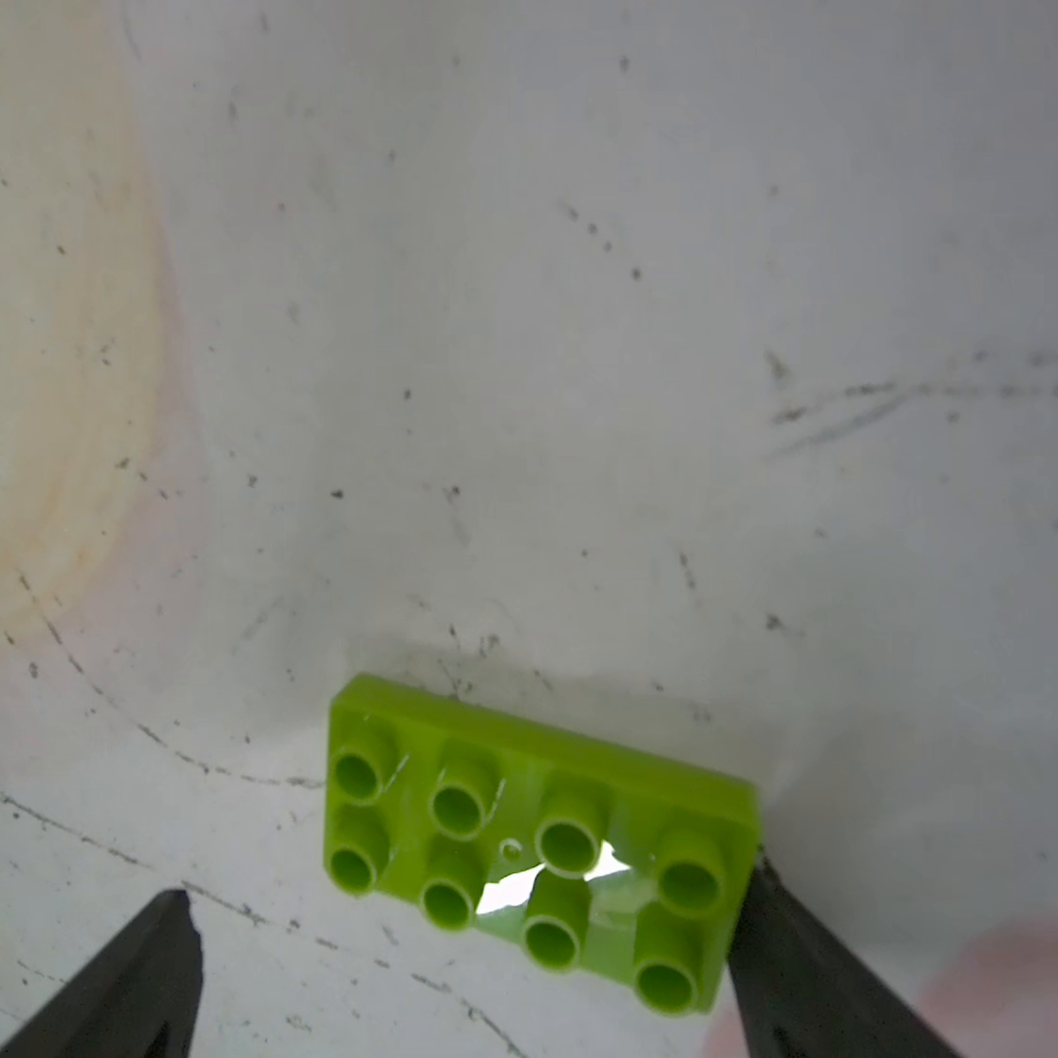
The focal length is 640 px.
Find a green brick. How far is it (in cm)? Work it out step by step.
Location: (469, 797)
Opposite edges: (499, 937), (558, 729)
Size in pixels = √((558 − 499)² + (937 − 729)²) = 216 px
Real size ≈ 3.3 cm
Depth = focal length × real size ÷ size in pixels = 640 × 3.3 ÷ 216 = 9.8 cm
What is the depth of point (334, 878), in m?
0.105
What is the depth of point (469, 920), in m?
0.097
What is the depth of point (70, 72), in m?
0.099
